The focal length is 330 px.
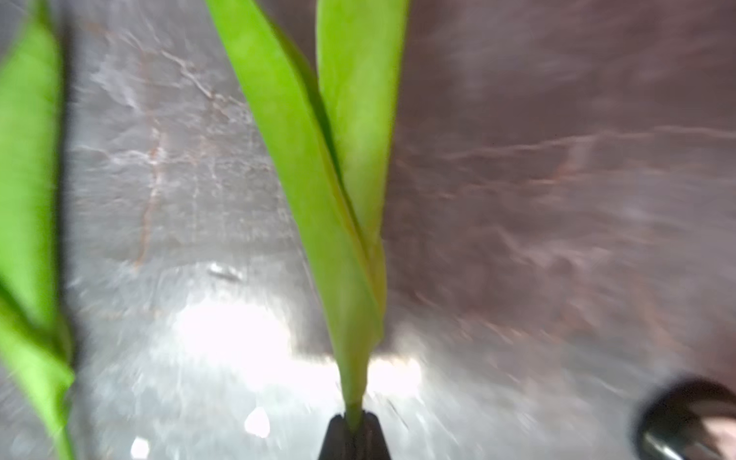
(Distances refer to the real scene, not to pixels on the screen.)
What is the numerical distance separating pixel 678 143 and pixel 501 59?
2.22 inches

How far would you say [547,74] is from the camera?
0.095 metres

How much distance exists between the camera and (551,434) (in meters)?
0.120

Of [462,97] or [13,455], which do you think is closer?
[462,97]

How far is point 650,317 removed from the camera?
0.111 meters

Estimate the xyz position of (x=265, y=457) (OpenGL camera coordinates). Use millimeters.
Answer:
(-39, -80, -119)

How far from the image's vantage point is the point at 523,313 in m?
0.110

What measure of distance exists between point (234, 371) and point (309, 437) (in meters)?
0.036

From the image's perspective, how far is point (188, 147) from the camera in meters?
0.096

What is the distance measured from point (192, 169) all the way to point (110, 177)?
0.026 meters

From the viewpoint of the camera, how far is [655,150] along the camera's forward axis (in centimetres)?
10.0

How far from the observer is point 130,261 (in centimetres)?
10.3

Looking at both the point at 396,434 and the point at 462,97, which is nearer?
the point at 462,97

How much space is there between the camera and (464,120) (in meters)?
0.097

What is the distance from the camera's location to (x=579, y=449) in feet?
0.398

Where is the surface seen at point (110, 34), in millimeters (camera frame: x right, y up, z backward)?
(-71, 50, -90)

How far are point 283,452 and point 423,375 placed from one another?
0.060 meters

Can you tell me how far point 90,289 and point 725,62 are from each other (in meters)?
0.199

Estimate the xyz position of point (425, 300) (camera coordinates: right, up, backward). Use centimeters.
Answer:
(1.9, -2.2, -10.8)

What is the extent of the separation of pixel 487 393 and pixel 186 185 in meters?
0.119
